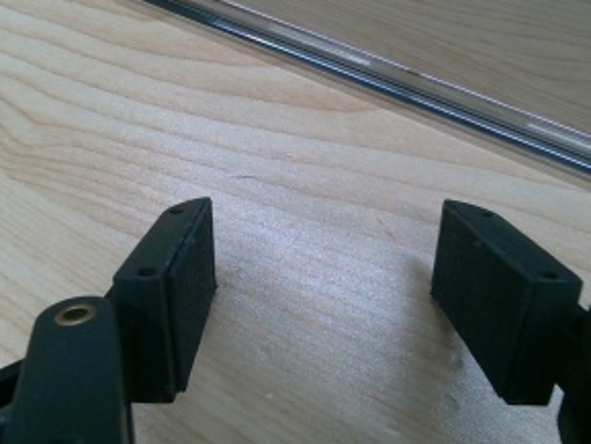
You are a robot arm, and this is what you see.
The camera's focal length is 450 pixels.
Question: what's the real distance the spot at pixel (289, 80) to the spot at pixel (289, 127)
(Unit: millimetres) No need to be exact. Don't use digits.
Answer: nineteen millimetres

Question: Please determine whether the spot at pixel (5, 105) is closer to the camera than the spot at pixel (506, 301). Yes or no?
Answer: no

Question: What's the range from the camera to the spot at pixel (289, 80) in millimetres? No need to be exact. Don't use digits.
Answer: one hundred forty millimetres

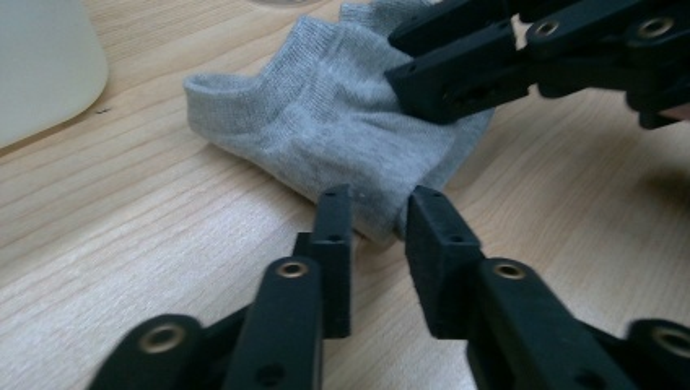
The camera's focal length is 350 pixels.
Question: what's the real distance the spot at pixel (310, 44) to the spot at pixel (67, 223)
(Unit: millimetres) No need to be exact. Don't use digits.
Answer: ninety-four millimetres

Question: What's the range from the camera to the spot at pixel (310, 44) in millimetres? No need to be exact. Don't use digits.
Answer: one hundred ten millimetres

